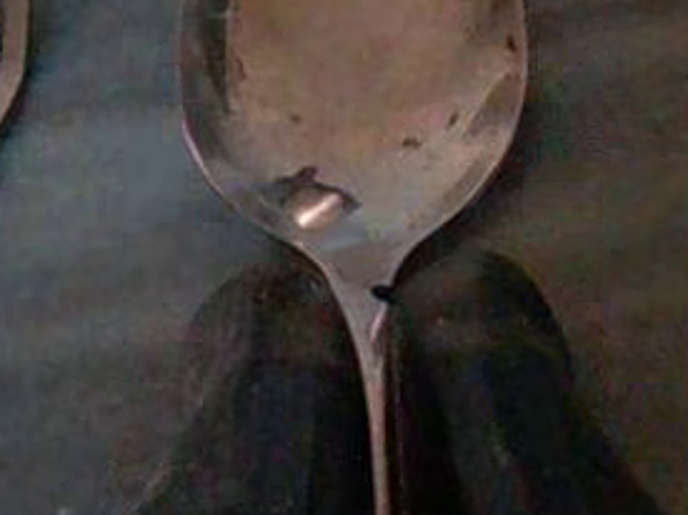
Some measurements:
Work out how far pixel [176, 203] is from the camera's viewpoint. Reply in plain English. -> The camera is separated from pixel [176, 203] by 0.122 m.
Which would the camera see as farther away: pixel [636, 106] or pixel [56, 16]? Reply in plain English. -> As for pixel [636, 106] and pixel [56, 16], the farther away is pixel [56, 16].
how far pixel [176, 203] from pixel [636, 106]
Reply in plain English. -> From pixel [176, 203] to pixel [636, 106] it is 0.054 m.
Pixel [303, 383] is how far from pixel [571, 433]? Reply in plain English. -> In the real scene, pixel [571, 433] and pixel [303, 383] are separated by 0.019 m, point to point.
Estimate the distance between the camera and pixel [56, 373]. Reply in plain English. -> From the look of it, pixel [56, 373] is 0.114 m from the camera.
Is it pixel [561, 181] or pixel [571, 433] that's farther from the camera? Reply in plain English. -> Checking pixel [561, 181] against pixel [571, 433], the farther from the camera turns out to be pixel [561, 181].
Is it more than 0.2 m from the camera to pixel [303, 383]? True or false? -> False
